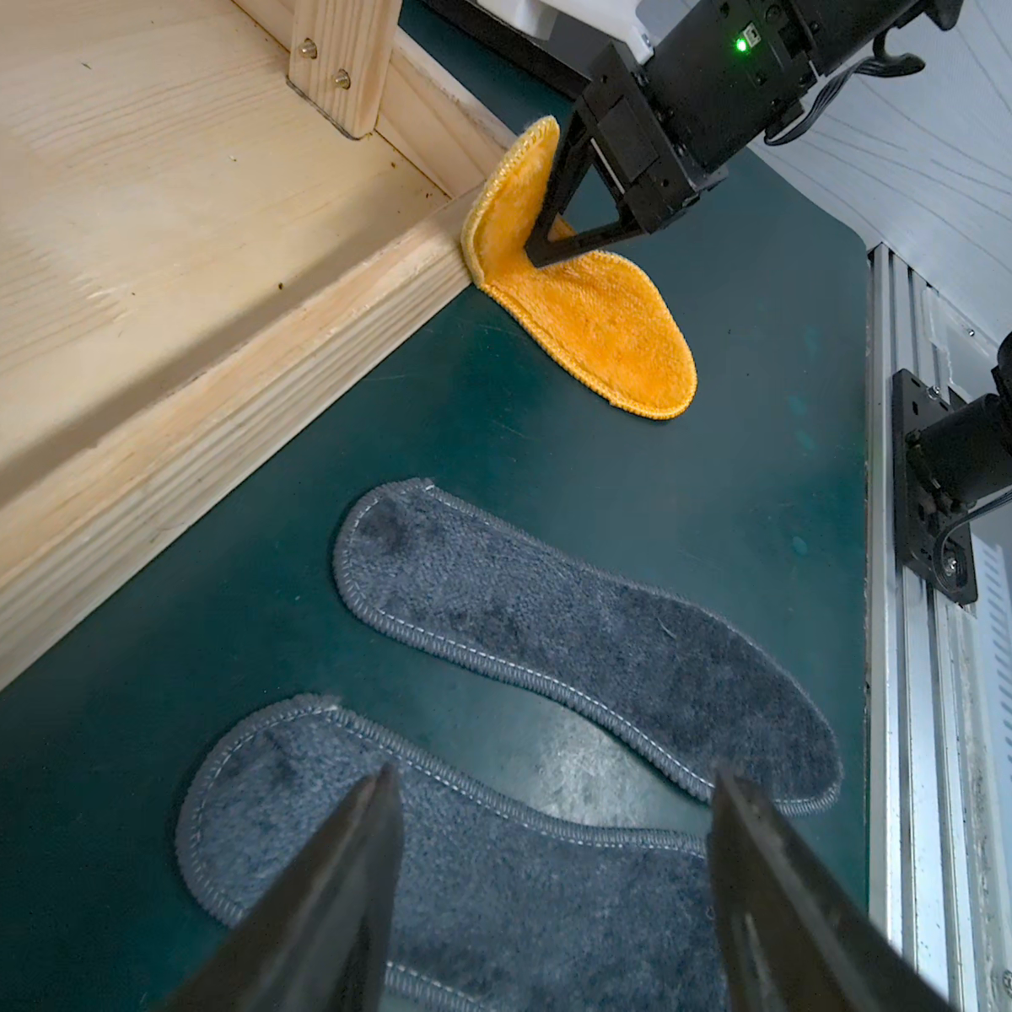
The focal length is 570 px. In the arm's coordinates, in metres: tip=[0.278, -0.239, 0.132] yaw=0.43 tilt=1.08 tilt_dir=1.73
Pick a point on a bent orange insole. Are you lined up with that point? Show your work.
Bent orange insole: at (599, 324)
Spot straight below the gripper: (395, 831)
Offset right in the picture ≈ 0.082 m
Offset up in the picture ≈ 0.245 m
Picture right, in the arm's axes = (cos(yaw), sin(yaw)) = (cos(0.43), sin(0.43)) = (0.909, 0.417)
Picture up, in the arm's axes = (-sin(yaw), cos(yaw)) = (-0.417, 0.909)
Move = offset right · picture right + offset up · picture up = 0.082 · (0.909, 0.417) + 0.245 · (-0.417, 0.909) = (-0.028, 0.257) m
Goal = tip + move = (0.278, -0.239) + (-0.028, 0.257) = (0.250, 0.018) m
Length of the move = √((-0.028)² + 0.257²) = 0.259 m
Lined up (within 0.02 m)? 0.259 ≥ 0.02, so no
